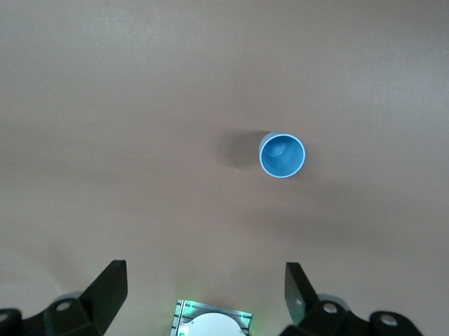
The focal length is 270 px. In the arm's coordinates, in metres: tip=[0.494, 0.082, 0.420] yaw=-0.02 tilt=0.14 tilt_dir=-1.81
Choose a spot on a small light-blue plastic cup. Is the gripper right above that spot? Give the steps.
Small light-blue plastic cup: pixel (281, 150)
Where the gripper would land: (224, 147)
Offset right in the picture: about 0.120 m
Offset up in the picture: about -0.006 m
Picture right, in the arm's axes = (cos(yaw), sin(yaw)) = (cos(-0.02), sin(-0.02)) = (1.000, -0.020)
Picture up, in the arm's axes = (-sin(yaw), cos(yaw)) = (0.020, 1.000)
Move = offset right * picture right + offset up * picture up = 0.120 * (1.000, -0.020) + (-0.006) * (0.020, 1.000) = (0.120, -0.008) m
New position = tip + move = (0.494, 0.082) + (0.120, -0.008) = (0.614, 0.074) m
Distance to move = sqrt(0.120^2 + (-0.008)^2) = 0.120 m
Lined up (within 0.02 m)? 0.120 >= 0.02, so no
